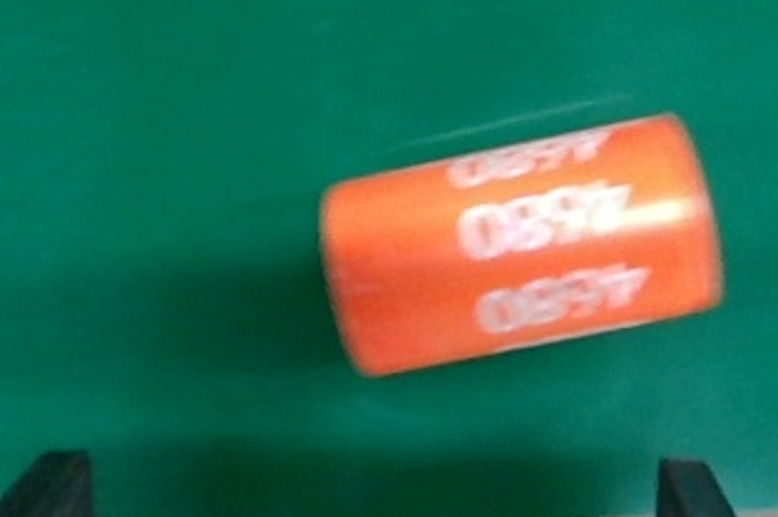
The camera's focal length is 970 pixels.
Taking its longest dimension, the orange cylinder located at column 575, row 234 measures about 84mm.
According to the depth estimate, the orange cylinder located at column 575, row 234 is 205mm from the camera.
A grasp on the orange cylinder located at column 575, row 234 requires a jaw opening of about 45mm.
